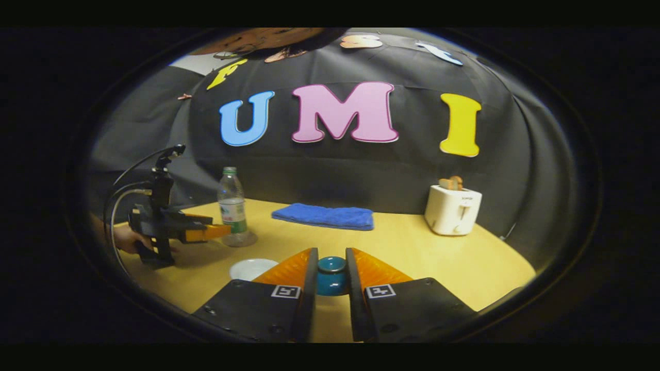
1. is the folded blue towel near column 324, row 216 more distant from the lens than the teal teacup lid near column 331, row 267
yes
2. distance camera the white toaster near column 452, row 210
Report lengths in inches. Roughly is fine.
It's roughly 14 inches from the lens.
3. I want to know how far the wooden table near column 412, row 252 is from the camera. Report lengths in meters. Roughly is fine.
Roughly 0.32 meters from the viewpoint.
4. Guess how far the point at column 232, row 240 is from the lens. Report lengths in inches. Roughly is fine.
13 inches.
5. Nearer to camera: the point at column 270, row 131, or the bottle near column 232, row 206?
The bottle near column 232, row 206, it seems.
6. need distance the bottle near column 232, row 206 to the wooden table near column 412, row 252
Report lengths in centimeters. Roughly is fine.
Best guess: 43 centimeters.
